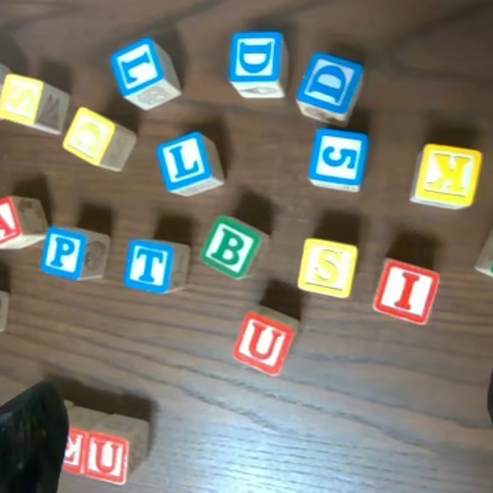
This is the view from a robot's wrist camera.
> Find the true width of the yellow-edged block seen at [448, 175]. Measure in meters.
About 0.031 meters
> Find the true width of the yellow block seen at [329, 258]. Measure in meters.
About 0.029 meters
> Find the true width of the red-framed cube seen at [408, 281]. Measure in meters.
About 0.030 meters
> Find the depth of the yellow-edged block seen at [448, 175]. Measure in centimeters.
About 24.1 centimeters
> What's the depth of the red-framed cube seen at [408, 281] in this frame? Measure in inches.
About 9.7 inches
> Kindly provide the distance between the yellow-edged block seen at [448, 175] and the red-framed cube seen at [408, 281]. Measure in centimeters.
About 6.1 centimeters
